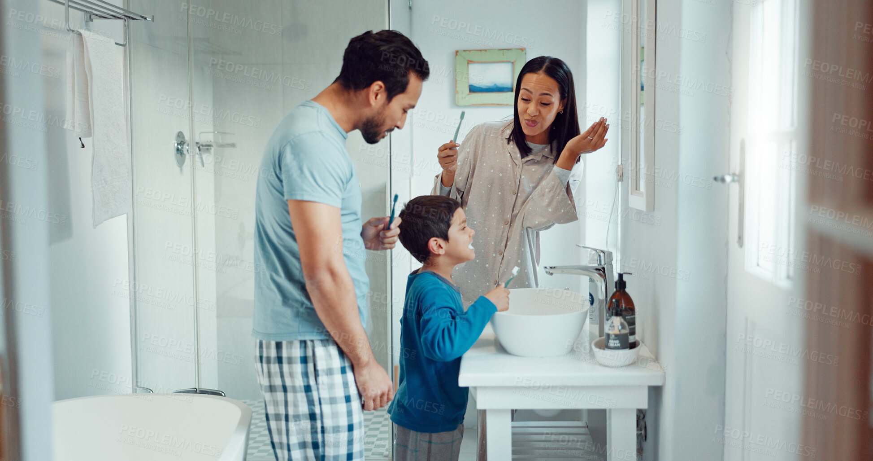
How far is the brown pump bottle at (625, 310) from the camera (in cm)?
131.3
